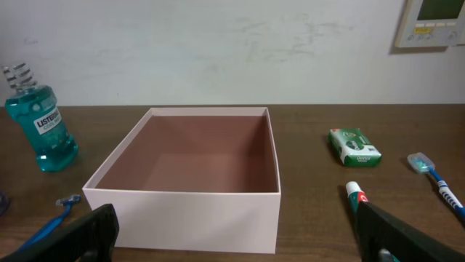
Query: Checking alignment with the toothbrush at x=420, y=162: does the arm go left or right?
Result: Right!
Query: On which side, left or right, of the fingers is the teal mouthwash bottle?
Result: It's left for the teal mouthwash bottle.
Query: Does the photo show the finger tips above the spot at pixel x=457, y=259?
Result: Yes.
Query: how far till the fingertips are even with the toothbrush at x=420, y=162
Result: 0.246 m in the pointing direction.
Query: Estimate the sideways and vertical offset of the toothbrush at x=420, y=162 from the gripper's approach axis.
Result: It's 0.300 m to the right and 0.129 m down in the gripper's frame.
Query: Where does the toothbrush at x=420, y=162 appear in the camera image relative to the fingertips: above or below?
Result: In the camera image, the toothbrush at x=420, y=162 is above the fingertips.
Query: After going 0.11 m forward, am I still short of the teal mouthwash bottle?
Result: Yes.
